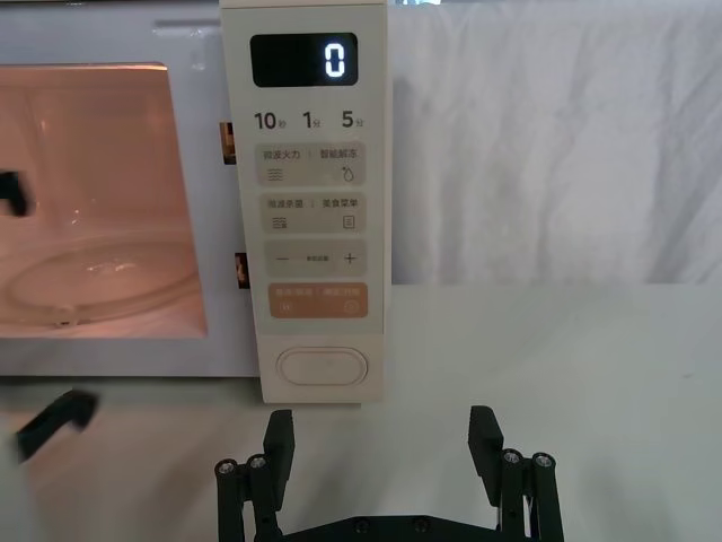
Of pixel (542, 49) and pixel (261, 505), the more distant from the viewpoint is pixel (542, 49).
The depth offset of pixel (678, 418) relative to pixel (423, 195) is -26.2 cm.
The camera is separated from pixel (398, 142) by 53.5 cm.
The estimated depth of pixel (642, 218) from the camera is 55.3 cm.
